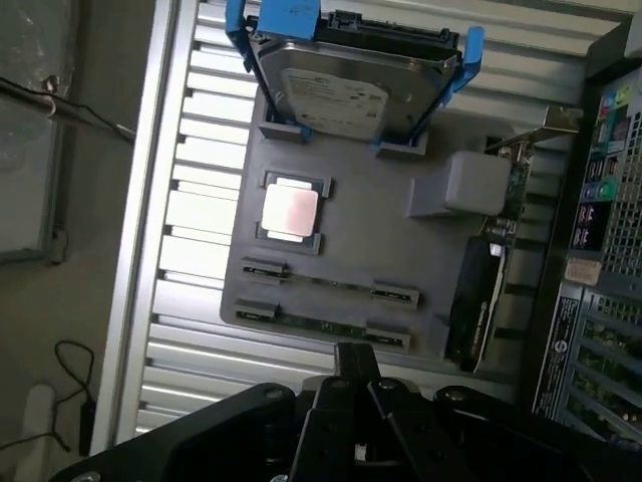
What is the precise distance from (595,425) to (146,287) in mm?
367

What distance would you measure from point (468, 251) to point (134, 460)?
0.877ft

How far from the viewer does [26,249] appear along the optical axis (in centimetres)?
107.4

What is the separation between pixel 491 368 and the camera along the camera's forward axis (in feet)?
1.12

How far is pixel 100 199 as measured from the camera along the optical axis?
1194 millimetres

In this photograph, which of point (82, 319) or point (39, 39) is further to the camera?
point (82, 319)

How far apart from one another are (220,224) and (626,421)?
32.6 cm

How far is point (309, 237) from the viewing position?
32.2 centimetres

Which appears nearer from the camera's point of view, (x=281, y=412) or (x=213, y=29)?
(x=281, y=412)

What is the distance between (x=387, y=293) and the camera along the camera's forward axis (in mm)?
314

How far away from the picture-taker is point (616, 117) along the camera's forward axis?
0.28 m

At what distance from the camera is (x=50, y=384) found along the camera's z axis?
4.067 ft

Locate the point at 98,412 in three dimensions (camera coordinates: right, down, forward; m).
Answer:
(-0.199, 0.149, 0.351)

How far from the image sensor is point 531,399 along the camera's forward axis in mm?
325

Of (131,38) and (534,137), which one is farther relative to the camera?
(131,38)

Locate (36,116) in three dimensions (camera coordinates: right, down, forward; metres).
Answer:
(-0.776, -0.352, 1.068)

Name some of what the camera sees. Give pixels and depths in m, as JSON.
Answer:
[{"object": "grey fixture plate", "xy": [402, 252], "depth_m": 0.330}, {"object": "hard drive", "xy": [351, 94], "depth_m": 0.226}, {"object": "processor chip", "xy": [288, 211], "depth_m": 0.318}, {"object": "green card", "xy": [518, 185], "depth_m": 0.254}, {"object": "ram", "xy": [316, 323], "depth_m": 0.337}, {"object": "blue bracket", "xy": [467, 60], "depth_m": 0.169}]

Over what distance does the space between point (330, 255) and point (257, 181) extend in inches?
3.45
